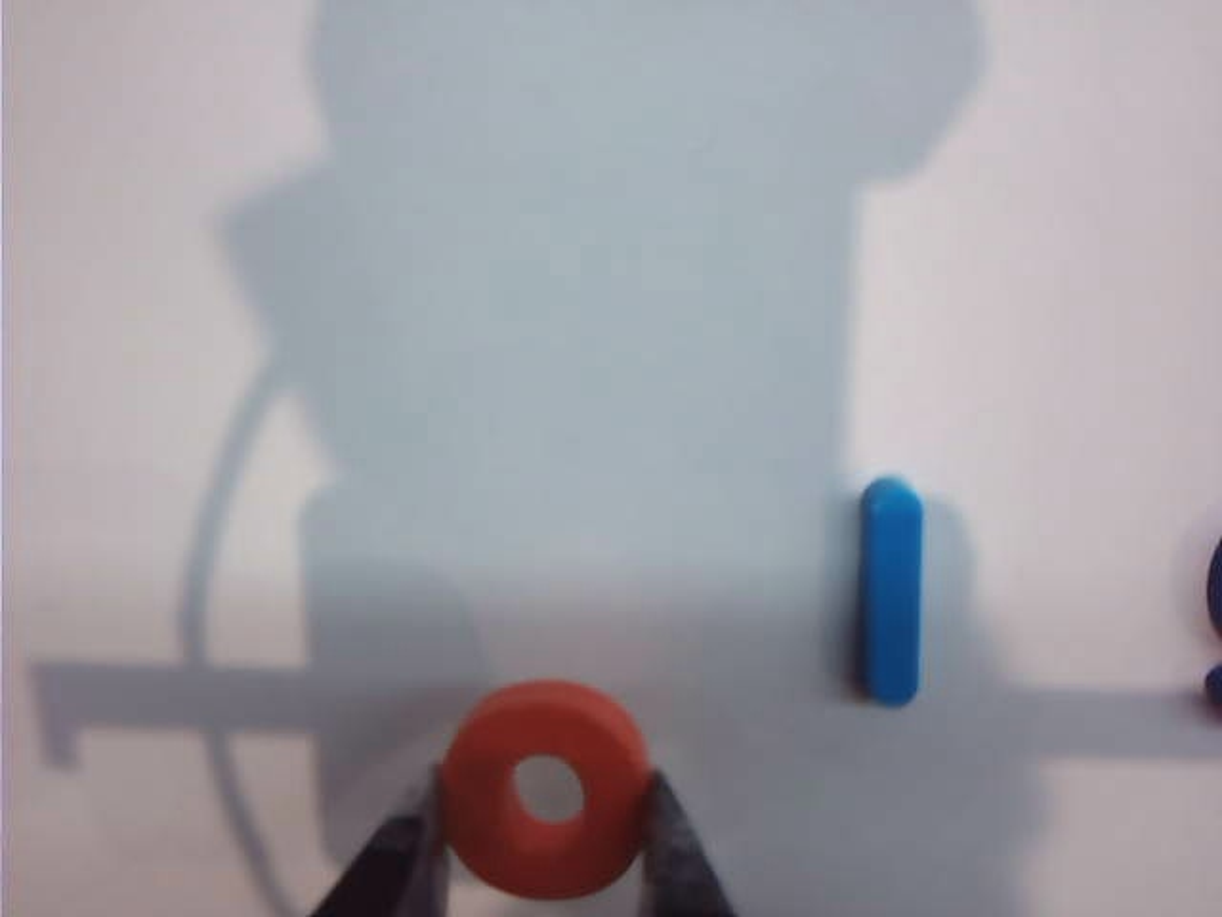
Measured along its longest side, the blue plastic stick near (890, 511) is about 3 centimeters.
